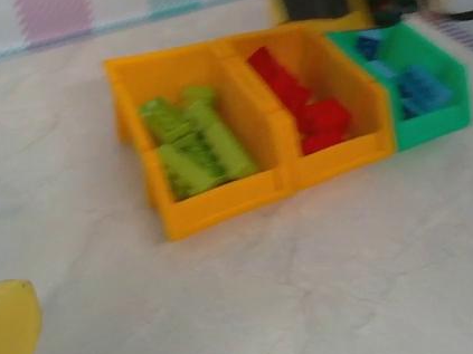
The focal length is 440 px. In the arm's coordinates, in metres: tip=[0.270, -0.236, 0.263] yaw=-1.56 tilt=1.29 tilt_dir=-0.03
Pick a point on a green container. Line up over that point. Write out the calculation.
Green container: at (434, 126)
Spot straight below the gripper: below the image
Error right in the image: about 0.221 m
Error up in the image: about 0.309 m
Image right, in the arm's axes = (cos(yaw), sin(yaw)) = (cos(-1.56), sin(-1.56)) = (0.011, -1.000)
Image up, in the arm's axes = (-sin(yaw), cos(yaw)) = (1.000, 0.011)
Move = error right * image right + error up * image up = 0.221 * (0.011, -1.000) + 0.309 * (1.000, 0.011) = (0.311, -0.218) m
Goal = tip + move = (0.270, -0.236) + (0.311, -0.218) = (0.581, -0.454) m
Distance to move = sqrt(0.311^2 + (-0.218)^2) = 0.380 m
Lined up before the move (within 0.02 m)? 0.380 >= 0.02, so no
